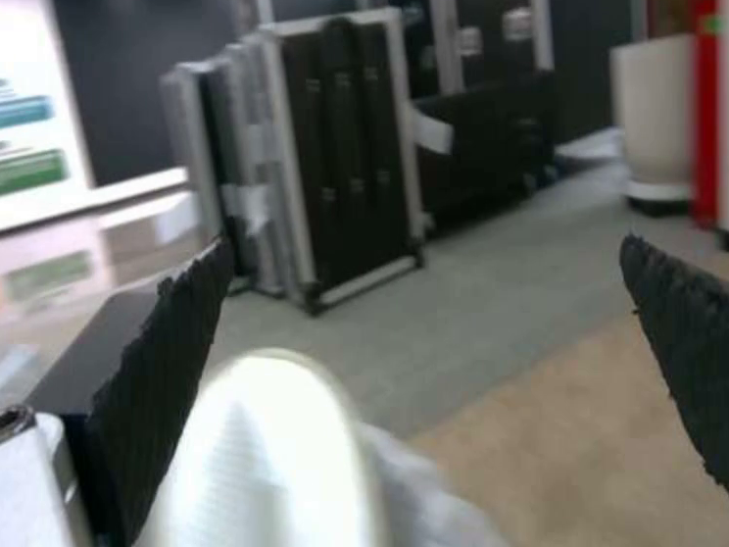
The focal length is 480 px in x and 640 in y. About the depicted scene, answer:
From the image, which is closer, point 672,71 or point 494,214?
point 672,71

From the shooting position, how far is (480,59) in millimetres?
2551

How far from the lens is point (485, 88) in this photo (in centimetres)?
190.1

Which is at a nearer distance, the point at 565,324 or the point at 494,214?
the point at 565,324

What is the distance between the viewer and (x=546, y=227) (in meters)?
1.845

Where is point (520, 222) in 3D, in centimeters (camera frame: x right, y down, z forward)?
(67.4, -16.7, 200.5)

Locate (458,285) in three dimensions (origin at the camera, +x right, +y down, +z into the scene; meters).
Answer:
(0.312, 0.030, 1.567)

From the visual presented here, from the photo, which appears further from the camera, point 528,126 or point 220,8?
point 220,8

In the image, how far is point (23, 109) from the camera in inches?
205.10

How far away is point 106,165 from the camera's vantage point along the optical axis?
554.3 centimetres

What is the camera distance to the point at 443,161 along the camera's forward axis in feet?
6.090

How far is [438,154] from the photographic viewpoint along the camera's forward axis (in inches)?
72.42

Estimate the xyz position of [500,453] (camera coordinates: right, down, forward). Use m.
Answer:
(0.245, 0.243, 0.847)

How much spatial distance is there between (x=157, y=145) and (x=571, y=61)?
498.4 cm

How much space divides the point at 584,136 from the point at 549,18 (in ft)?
1.578

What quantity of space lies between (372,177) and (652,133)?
95.6 centimetres

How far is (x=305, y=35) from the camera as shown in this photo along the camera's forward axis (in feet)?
4.972

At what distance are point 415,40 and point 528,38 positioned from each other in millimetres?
972

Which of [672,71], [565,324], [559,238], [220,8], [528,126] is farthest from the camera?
[220,8]

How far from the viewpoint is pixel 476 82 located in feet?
8.582

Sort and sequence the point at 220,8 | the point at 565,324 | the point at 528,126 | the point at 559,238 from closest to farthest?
the point at 565,324 < the point at 559,238 < the point at 528,126 < the point at 220,8

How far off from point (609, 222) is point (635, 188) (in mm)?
126

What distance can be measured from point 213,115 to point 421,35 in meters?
1.602
